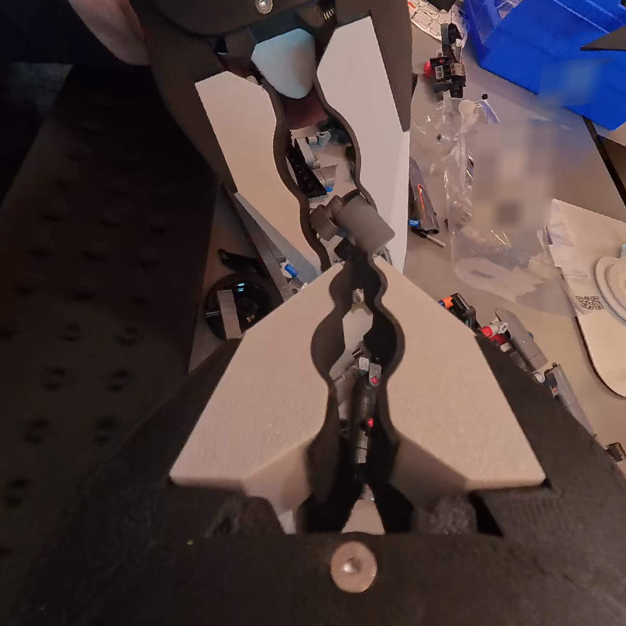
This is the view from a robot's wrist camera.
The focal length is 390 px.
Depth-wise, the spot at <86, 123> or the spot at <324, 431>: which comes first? the spot at <324, 431>
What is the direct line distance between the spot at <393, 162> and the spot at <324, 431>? 115 mm
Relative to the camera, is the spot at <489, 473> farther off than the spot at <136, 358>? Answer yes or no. no
